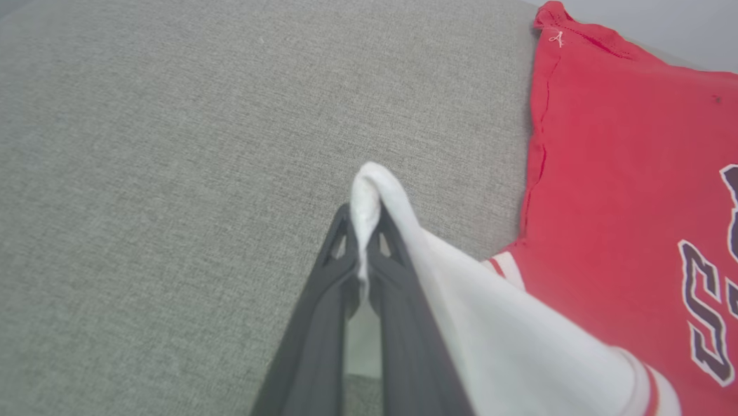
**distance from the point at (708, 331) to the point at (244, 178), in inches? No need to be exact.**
~9 in

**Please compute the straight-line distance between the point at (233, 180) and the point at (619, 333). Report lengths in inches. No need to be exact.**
~8 in

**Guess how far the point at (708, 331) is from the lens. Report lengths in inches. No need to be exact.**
~6 in

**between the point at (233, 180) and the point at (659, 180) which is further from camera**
the point at (659, 180)

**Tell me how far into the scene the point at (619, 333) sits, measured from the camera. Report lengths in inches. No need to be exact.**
~6 in

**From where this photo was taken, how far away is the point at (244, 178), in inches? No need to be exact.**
~7 in

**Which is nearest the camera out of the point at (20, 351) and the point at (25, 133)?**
the point at (20, 351)

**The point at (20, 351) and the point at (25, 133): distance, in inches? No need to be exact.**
~4 in

